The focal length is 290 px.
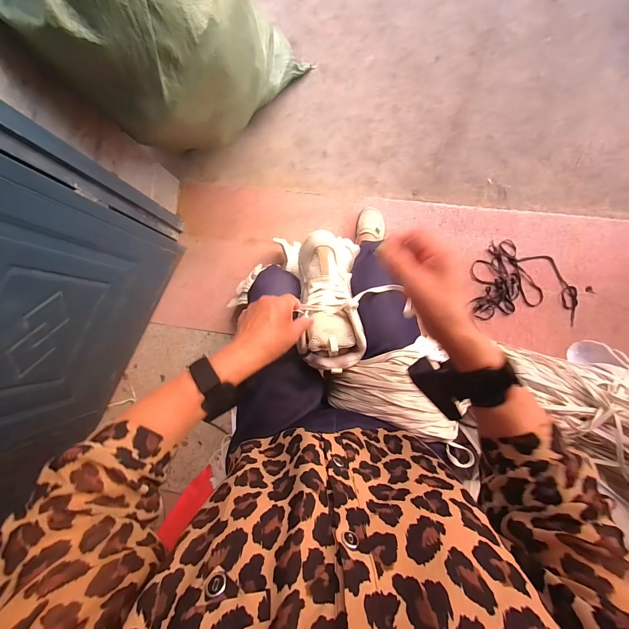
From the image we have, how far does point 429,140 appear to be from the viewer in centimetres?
93.1

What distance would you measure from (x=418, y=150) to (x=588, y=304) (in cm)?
69.4

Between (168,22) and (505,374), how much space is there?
27.72 inches

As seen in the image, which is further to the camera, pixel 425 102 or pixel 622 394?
pixel 425 102

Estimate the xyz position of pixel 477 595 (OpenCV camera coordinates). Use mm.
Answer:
(99, 172, 178)

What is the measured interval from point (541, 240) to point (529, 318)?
0.238 metres

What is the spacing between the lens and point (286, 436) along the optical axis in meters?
0.332

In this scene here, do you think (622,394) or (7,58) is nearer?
(7,58)

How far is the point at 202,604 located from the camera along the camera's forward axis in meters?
0.170

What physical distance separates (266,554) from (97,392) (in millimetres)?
930

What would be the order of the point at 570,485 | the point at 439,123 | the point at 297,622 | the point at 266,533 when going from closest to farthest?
the point at 297,622 → the point at 266,533 → the point at 570,485 → the point at 439,123

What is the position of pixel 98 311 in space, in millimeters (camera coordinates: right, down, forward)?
(-574, -7, 772)

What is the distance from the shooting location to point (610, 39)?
0.919 meters

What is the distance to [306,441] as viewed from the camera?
29.8cm

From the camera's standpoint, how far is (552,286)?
0.864 meters

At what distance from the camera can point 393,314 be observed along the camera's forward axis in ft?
1.446

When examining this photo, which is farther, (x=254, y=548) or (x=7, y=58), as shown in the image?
(x=7, y=58)

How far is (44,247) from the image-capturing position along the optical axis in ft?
1.792

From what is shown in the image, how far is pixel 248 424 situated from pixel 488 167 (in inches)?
41.18

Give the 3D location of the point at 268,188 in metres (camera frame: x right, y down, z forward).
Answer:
(-0.150, -0.415, 0.957)

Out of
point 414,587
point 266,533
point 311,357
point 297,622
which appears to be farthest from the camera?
point 311,357

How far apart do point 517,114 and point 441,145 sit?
0.296 metres

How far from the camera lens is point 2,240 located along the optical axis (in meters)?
0.483
